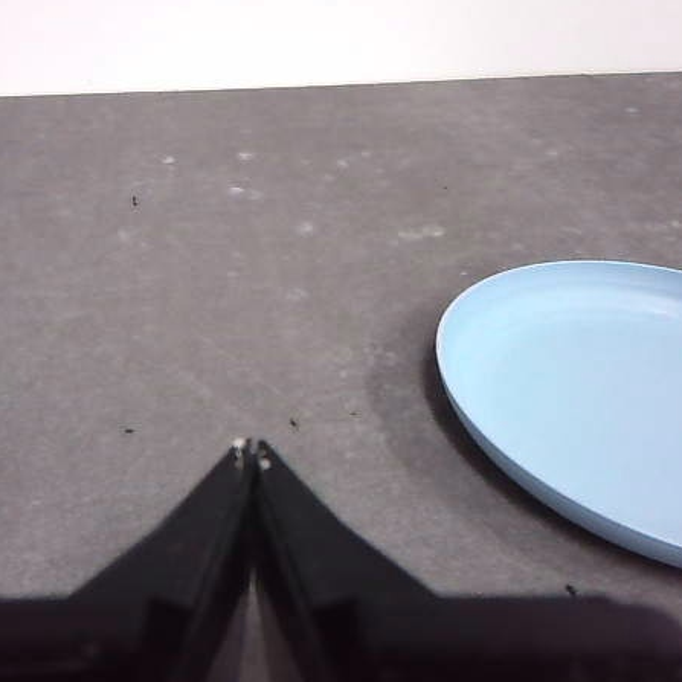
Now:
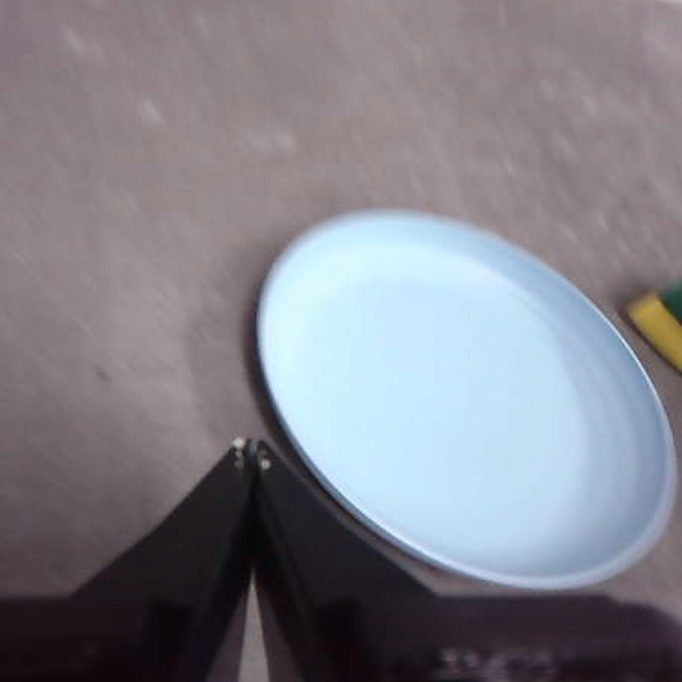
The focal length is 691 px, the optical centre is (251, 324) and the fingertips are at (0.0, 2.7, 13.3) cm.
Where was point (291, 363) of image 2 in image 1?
[478, 398]
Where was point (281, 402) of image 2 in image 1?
[480, 427]
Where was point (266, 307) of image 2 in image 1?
[441, 351]
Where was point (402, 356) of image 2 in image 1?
[600, 383]
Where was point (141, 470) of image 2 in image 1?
[339, 497]
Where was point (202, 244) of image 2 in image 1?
[369, 316]
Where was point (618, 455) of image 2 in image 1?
out of view
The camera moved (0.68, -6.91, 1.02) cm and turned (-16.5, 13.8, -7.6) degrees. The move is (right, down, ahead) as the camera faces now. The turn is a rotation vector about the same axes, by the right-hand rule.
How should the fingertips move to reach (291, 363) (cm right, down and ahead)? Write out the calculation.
Same point in image 1: (478, 398)
Lens distortion: small
Corrected for the turn = (478, 398) rotated by (16.5, -13.8, 7.6) degrees = (306, 216)
Parallax in y = 216 - 363 = -147 px
Pixels from centre = 216 - 324 = -108 px
Depth = (focal length * move down - pixels from centre * move ahead) / parallax = (691 * (-6.91) - (-108) * 1.02) / (-147) = (-4774.81 - (-110.16)) / (-147) = -4664.65 / (-147) = 31.7 cm
Right of the camera = (x - centre x) * depth / focal length = (291 - 251) * 31.7 / 691 = 1.8 cm
Down from the camera = (y - centre y) * depth / focal length = (363 - 324) * 31.7 / 691 = 1.8 cm
From the fingertips = (right, down, depth) - fingertips = (1.8, 1.8, 31.7) - (0.0, 2.7, 13.3) = (1.8, -0.9, 18.4) cm
Would closing now pinch that exact spot? no
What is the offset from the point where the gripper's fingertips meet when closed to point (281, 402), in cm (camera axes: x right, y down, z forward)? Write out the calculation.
Same point in image 1: (480, 427)
Lens distortion: small
Corrected for the turn = (480, 427) rotated by (16.5, -13.8, 7.6) degrees = (303, 243)
Parallax in y = 243 - 402 = -159 px
Pixels from centre = 243 - 324 = -81 px
Depth = (focal length * move down - pixels from centre * move ahead) / parallax = (691 * (-6.91) - (-81) * 1.02) / (-159) = (-4774.81 - (-82.62)) / (-159) = -4692.19 / (-159) = 29.5 cm
Right of the camera = (x - centre x) * depth / focal length = (281 - 251) * 29.5 / 691 = 1.3 cm
Down from the camera = (y - centre y) * depth / focal length = (402 - 324) * 29.5 / 691 = 3.3 cm
From the fingertips = (right, down, depth) - fingertips = (1.3, 3.3, 29.5) - (0.0, 2.7, 13.3) = (1.3, 0.6, 16.2) cm
Would closing now pinch that exact spot? no
